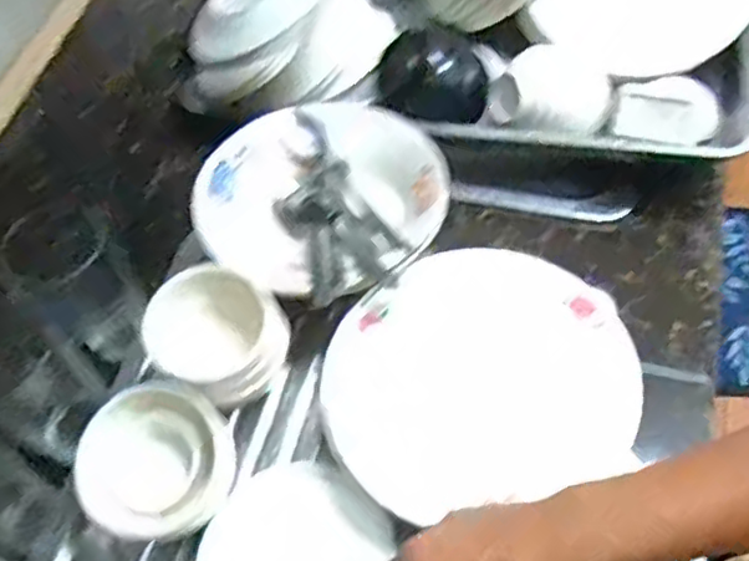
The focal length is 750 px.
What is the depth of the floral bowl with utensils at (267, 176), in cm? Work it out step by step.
Opposite edges: (190, 198), (450, 198)
True span ≈ 23.7 cm
Span in pixels = 450 - 190 = 260 px
Distance from the camera = focal length × true span / span in pixels = 750 × 23.7 / 260 = 68.4 cm
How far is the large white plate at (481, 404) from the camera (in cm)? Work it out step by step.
Opposite edges: (319, 387), (642, 387)
True span ≈ 26.6 cm
Span in pixels = 642 - 319 = 323 px
Distance from the camera = focal length × true span / span in pixels = 750 × 26.6 / 323 = 61.8 cm
